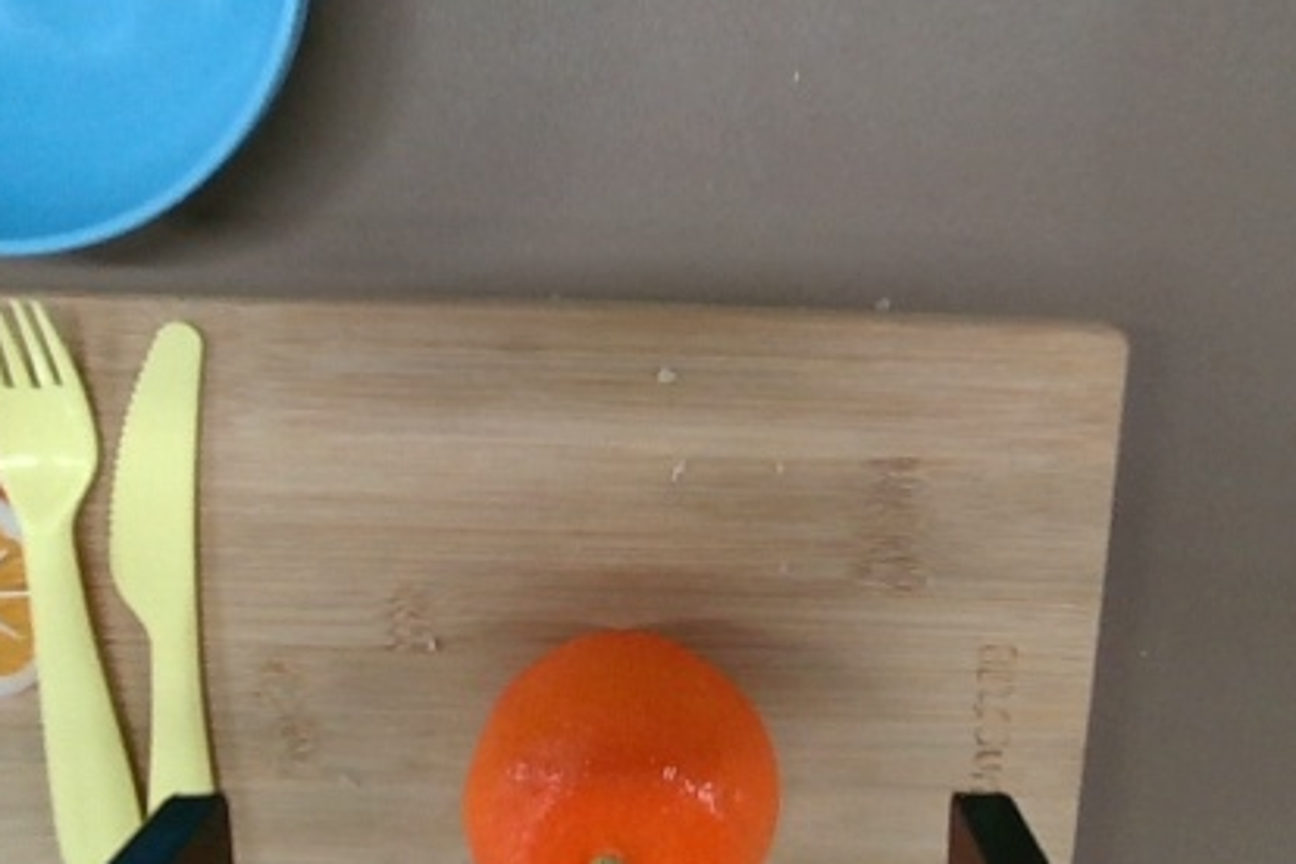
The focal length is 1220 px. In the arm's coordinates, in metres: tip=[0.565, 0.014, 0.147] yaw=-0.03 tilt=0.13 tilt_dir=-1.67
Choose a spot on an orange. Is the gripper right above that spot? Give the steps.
Orange: pixel (621, 777)
Where the gripper would land: (634, 482)
Error right in the picture: about -0.002 m
Error up in the picture: about -0.050 m
Picture right, in the arm's axes = (cos(yaw), sin(yaw)) = (cos(-0.03), sin(-0.03)) = (1.000, -0.030)
Picture up, in the arm's axes = (-sin(yaw), cos(yaw)) = (0.030, 1.000)
Move = error right * picture right + error up * picture up = -0.002 * (1.000, -0.030) + (-0.050) * (0.030, 1.000) = (-0.004, -0.050) m
New position = tip + move = (0.565, 0.014) + (-0.004, -0.050) = (0.561, -0.036) m
Distance to move = sqrt((-0.004)^2 + (-0.050)^2) = 0.050 m
Lined up (within 0.02 m)? 0.050 >= 0.02, so no
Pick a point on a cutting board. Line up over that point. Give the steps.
Cutting board: pixel (859, 505)
Where the gripper would land: (634, 482)
Error right in the picture: about 0.057 m
Error up in the picture: about -0.007 m
Picture right, in the arm's axes = (cos(yaw), sin(yaw)) = (cos(-0.03), sin(-0.03)) = (1.000, -0.030)
Picture up, in the arm's axes = (-sin(yaw), cos(yaw)) = (0.030, 1.000)
Move = error right * picture right + error up * picture up = 0.057 * (1.000, -0.030) + (-0.007) * (0.030, 1.000) = (0.057, -0.009) m
New position = tip + move = (0.565, 0.014) + (0.057, -0.009) = (0.622, 0.005) m
Distance to move = sqrt(0.057^2 + (-0.009)^2) = 0.058 m
Lined up before the move (within 0.02 m)? 0.058 >= 0.02, so no
